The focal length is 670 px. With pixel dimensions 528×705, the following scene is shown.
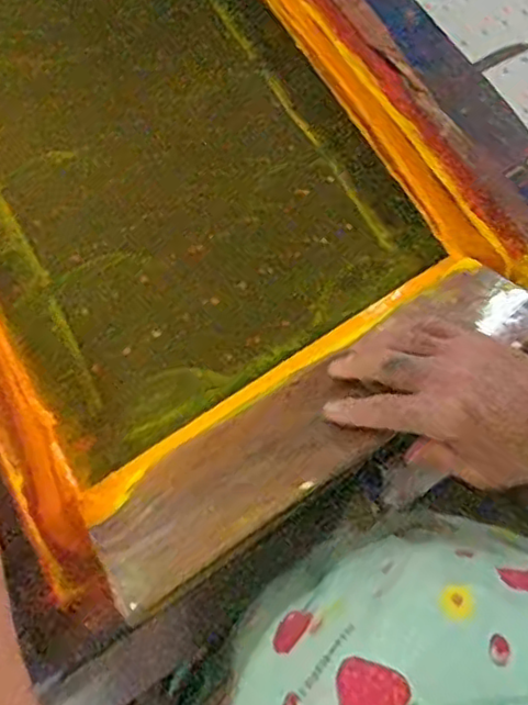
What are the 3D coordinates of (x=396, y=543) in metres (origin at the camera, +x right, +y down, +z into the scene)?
(0.083, 0.118, 0.487)

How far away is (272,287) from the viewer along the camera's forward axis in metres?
0.61

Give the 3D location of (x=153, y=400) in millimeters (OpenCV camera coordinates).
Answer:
(-94, 37, 574)

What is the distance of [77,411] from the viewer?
0.56m

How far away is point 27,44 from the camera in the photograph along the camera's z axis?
0.63 meters

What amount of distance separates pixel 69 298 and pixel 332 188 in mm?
267

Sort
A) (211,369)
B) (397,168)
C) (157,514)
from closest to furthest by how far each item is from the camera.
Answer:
(157,514), (211,369), (397,168)

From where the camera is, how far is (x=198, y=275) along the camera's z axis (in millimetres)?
604

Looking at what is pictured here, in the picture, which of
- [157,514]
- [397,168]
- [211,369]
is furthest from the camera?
[397,168]

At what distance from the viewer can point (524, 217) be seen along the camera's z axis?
63.8cm

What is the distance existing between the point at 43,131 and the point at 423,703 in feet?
1.73

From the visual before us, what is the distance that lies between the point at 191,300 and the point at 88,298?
9.1cm

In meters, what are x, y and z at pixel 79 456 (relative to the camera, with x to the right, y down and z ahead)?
(-0.149, 0.080, 0.554)

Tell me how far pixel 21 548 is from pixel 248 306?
26.1 cm

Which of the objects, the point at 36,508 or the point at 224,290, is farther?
the point at 224,290

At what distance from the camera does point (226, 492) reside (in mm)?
522

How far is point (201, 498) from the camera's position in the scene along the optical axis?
524 millimetres

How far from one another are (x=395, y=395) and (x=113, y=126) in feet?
1.20

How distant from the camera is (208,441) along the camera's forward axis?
0.55 m

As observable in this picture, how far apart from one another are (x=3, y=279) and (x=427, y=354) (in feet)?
1.16

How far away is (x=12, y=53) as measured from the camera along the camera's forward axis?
24.56 inches

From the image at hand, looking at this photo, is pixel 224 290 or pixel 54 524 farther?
pixel 224 290

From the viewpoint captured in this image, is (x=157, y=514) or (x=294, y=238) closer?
(x=157, y=514)
